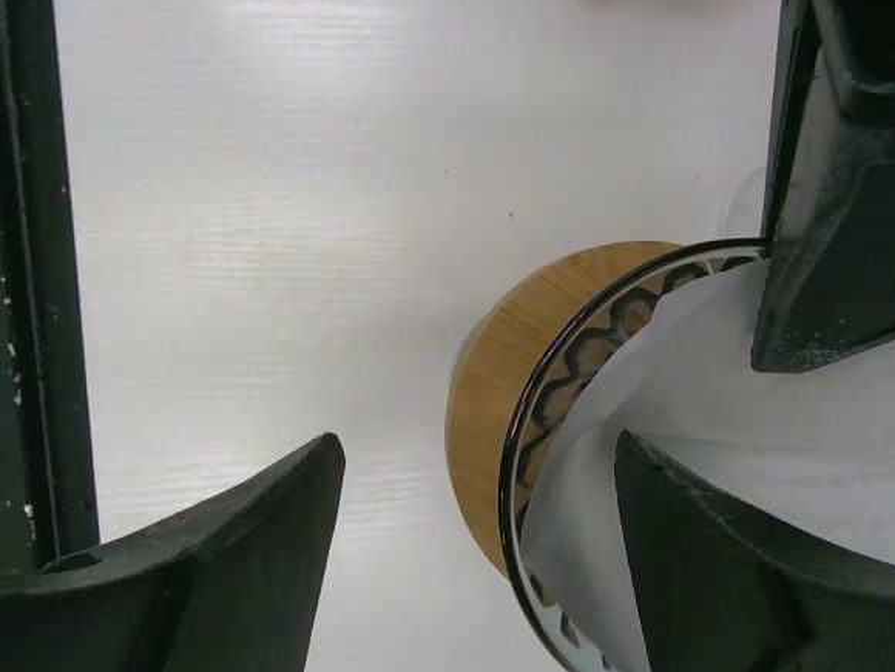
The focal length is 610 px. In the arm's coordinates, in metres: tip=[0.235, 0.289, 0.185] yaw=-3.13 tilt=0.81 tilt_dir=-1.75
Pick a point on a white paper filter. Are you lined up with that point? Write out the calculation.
White paper filter: at (861, 450)
Going straight down, the gripper lands at: (478, 451)
Error right in the picture ≈ 0.091 m
Error up in the picture ≈ 0.002 m
Picture right, in the arm's axes = (cos(yaw), sin(yaw)) = (cos(-3.13), sin(-3.13)) = (-1.000, -0.012)
Picture up, in the arm's axes = (-sin(yaw), cos(yaw)) = (0.012, -1.000)
Move = error right × picture right + error up × picture up = 0.091 × (-1.000, -0.012) + 0.002 × (0.012, -1.000) = (-0.091, -0.003) m
Goal = tip + move = (0.235, 0.289) + (-0.091, -0.003) = (0.144, 0.286) m
Distance to move = √((-0.091)² + (-0.003)²) = 0.091 m
Lined up (within 0.02 m)? 0.091 ≥ 0.02, so no
